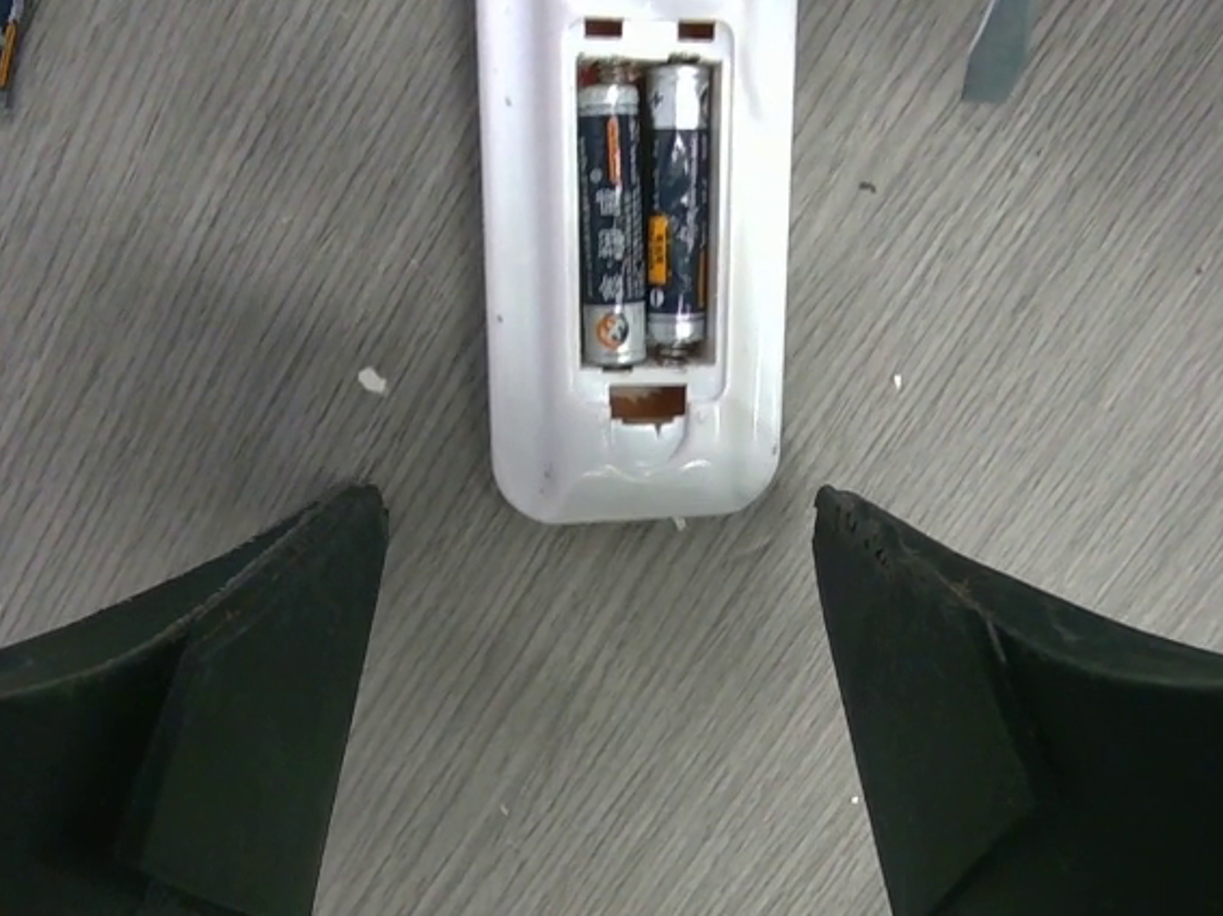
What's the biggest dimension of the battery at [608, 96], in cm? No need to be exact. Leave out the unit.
5
